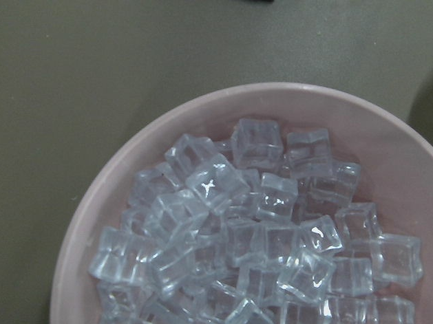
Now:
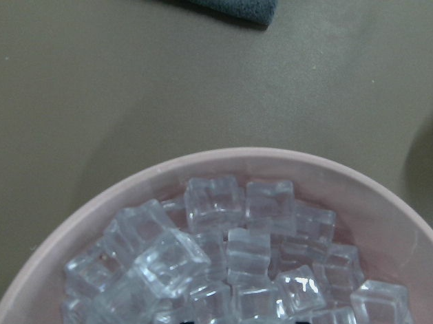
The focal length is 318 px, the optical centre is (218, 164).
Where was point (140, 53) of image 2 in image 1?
[161, 26]
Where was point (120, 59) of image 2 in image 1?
[145, 32]
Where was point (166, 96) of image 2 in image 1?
[186, 63]
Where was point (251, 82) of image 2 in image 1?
[262, 48]
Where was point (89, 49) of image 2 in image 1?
[117, 25]
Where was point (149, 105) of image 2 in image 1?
[171, 72]
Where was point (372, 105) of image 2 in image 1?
[374, 65]
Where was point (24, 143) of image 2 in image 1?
[64, 108]
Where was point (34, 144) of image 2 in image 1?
[73, 109]
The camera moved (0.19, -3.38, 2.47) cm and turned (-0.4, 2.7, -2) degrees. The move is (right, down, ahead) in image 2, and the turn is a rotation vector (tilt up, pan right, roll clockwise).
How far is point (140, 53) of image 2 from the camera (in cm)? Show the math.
In image 1: (161, 26)
Lens distortion: small
With the camera's turn undone = (161, 26) rotated by (0.4, -2.7, 2) degrees = (150, 20)
Disparity in y = 20 - 53 = -33 px
Pixels from centre = 20 - 164 = -144 px
Depth = (focal length · move down - pixels from centre · move ahead) / disparity = (318 · (-3.38) - (-144) · 2.47) / (-33) = (-1074.84 - (-355.68)) / (-33) = -719.16 / (-33) = 21.8 cm
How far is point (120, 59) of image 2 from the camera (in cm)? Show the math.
In image 1: (145, 32)
Lens distortion: small
With the camera's turn undone = (145, 32) rotated by (0.4, -2.7, 2) degrees = (134, 25)
Disparity in y = 25 - 59 = -34 px
Pixels from centre = 25 - 164 = -139 px
Depth = (focal length · move down - pixels from centre · move ahead) / disparity = (318 · (-3.38) - (-139) · 2.47) / (-34) = (-1074.84 - (-343.33)) / (-34) = -731.51 / (-34) = 21.5 cm
